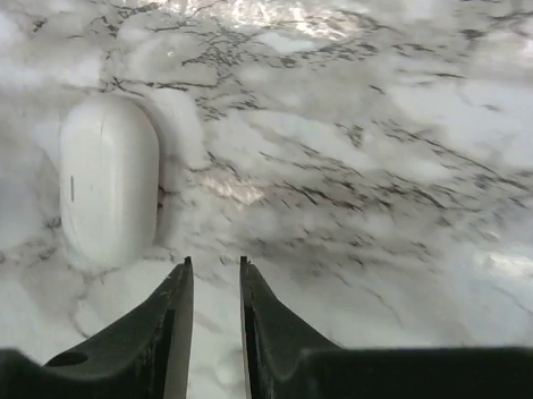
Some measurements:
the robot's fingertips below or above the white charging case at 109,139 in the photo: below
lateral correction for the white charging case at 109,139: left
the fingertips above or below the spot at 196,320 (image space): above
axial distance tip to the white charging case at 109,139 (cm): 4.4
